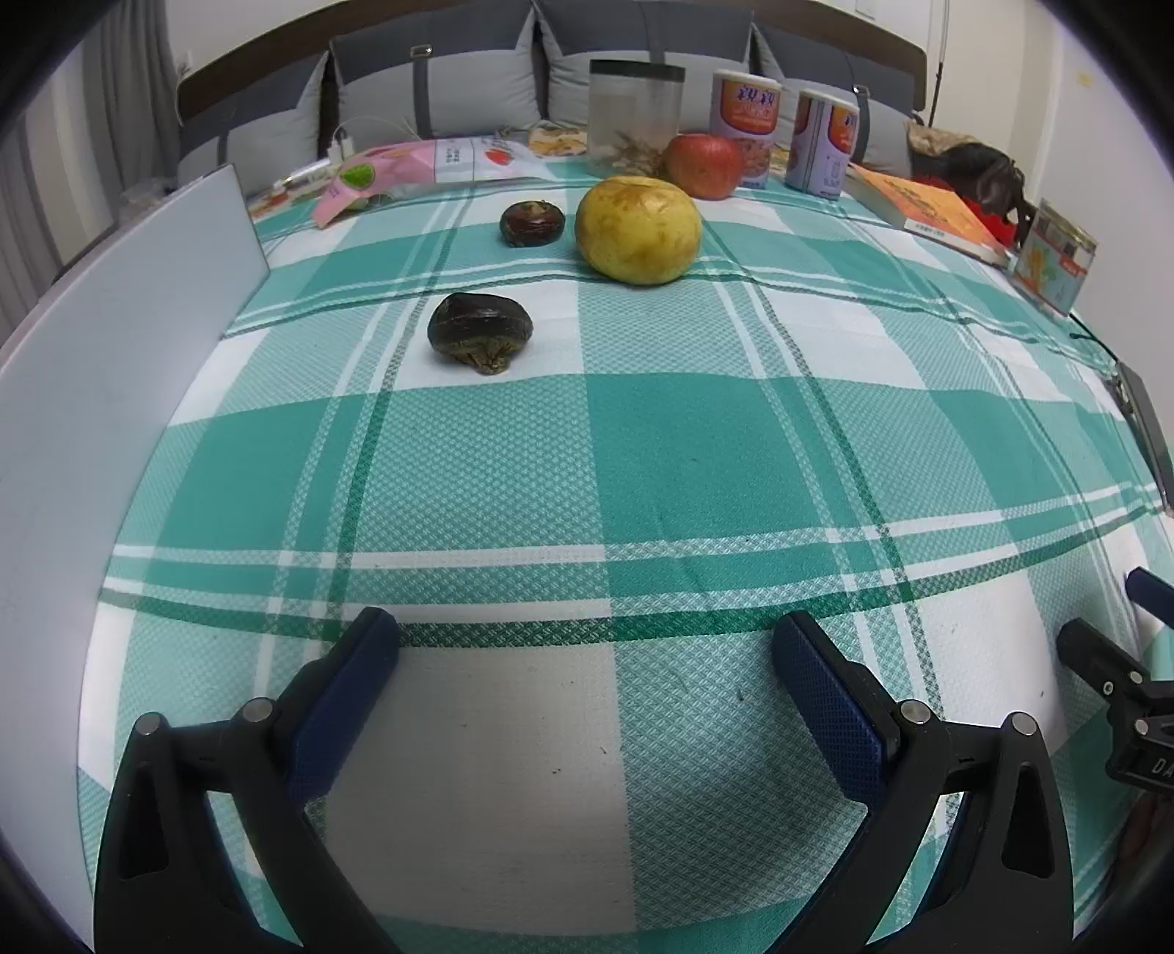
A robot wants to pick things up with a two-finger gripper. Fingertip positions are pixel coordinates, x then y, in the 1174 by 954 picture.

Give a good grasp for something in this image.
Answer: [[405, 334], [575, 365]]

